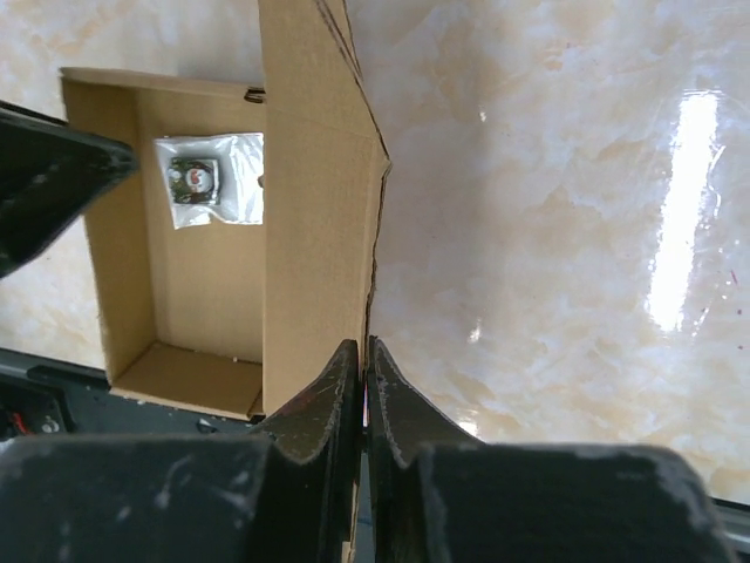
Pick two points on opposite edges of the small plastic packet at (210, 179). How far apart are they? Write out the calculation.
Real size ≈ 4.4 cm
Edges: (208, 137), (212, 215)
Apparent size = sqrt((212 - 208)^2 + (215 - 137)^2) = 78 px
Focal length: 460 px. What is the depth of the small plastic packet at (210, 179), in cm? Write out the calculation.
Depth = focal length * real size / apparent size = 460 * 4.4 / 78 = 25.9 cm
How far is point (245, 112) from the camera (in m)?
0.251
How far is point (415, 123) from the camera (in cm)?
23.0
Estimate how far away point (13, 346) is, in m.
0.429
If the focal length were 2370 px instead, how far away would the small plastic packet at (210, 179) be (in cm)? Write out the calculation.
Depth = focal length * real size / apparent size = 2370 * 4.4 / 78 = 133.7 cm
